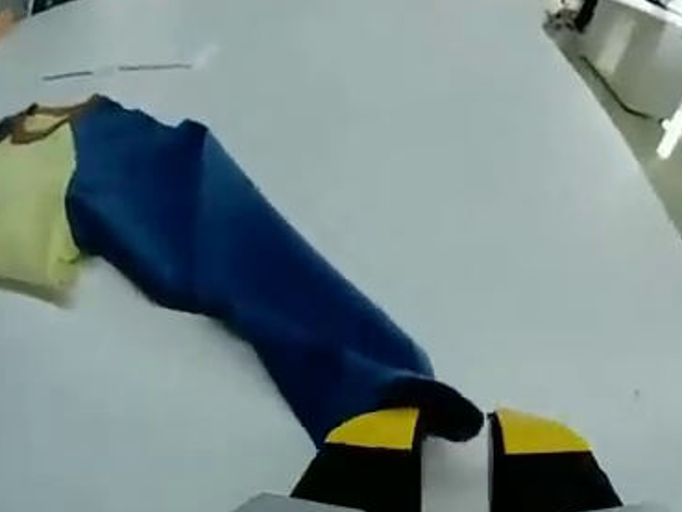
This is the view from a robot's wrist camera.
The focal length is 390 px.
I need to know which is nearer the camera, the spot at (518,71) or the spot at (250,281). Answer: the spot at (250,281)
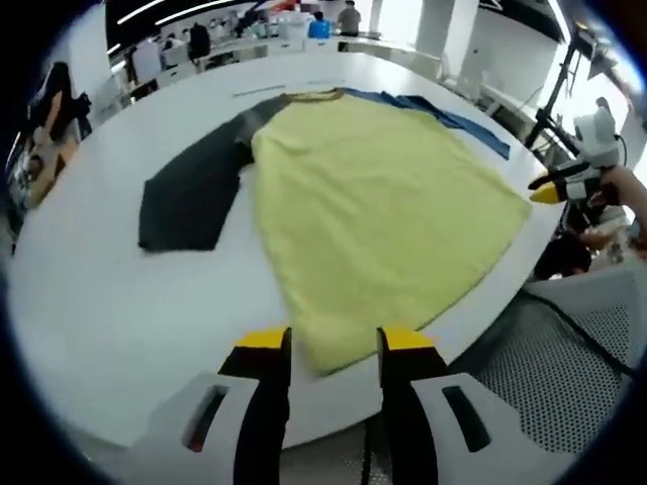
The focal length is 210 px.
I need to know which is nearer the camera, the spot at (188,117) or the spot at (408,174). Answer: the spot at (408,174)
